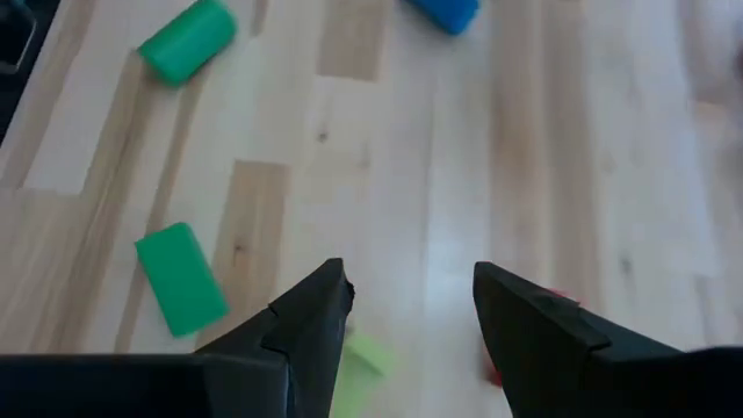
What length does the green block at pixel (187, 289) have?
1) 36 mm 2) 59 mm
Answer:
2)
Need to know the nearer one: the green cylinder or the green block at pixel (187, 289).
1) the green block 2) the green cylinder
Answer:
1)
